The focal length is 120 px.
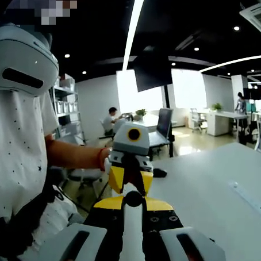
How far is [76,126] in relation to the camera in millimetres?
2740

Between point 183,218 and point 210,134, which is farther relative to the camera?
point 210,134

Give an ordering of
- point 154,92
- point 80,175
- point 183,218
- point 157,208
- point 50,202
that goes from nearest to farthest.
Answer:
1. point 157,208
2. point 50,202
3. point 183,218
4. point 80,175
5. point 154,92

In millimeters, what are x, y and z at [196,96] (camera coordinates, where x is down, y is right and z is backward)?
(-1524, 2853, -4583)

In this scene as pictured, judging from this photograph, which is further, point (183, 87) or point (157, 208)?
point (183, 87)

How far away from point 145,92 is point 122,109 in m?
1.069

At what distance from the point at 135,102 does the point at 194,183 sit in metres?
4.085

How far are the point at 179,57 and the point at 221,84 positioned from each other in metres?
3.096

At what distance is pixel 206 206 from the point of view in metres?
0.349

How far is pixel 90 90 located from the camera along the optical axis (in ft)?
13.872

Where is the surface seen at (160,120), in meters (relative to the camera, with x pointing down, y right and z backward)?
(-0.093, 0.275, -1.087)

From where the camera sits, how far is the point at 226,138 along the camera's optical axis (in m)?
2.917

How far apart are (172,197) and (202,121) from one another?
4221 mm

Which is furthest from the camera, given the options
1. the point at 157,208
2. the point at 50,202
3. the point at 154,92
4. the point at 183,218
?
the point at 154,92

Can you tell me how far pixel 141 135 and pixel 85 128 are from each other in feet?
14.763

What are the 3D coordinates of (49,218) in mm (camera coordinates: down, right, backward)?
(169, -163, -153)

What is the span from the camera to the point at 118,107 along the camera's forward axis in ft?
14.327

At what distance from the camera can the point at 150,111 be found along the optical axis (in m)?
4.449

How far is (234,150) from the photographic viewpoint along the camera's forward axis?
726mm

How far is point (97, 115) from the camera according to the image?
14.329 ft

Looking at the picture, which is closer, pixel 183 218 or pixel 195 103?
pixel 183 218

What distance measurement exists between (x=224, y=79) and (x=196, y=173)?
21.493ft

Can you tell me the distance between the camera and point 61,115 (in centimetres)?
194.9
